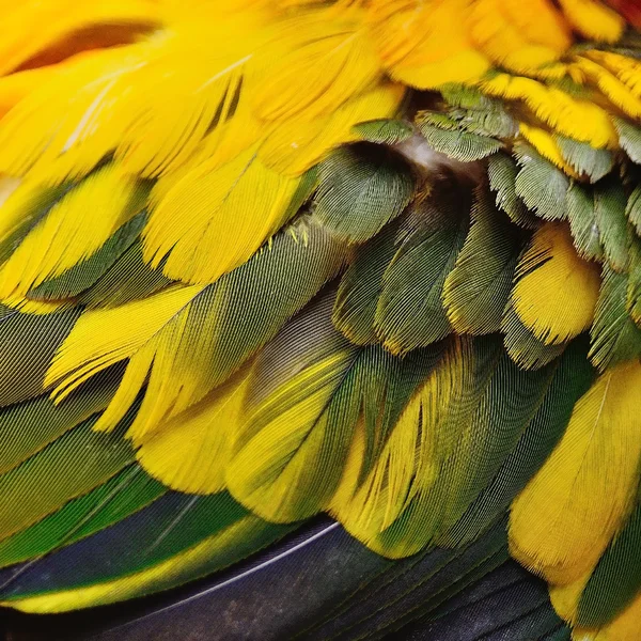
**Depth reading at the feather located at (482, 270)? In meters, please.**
0.137

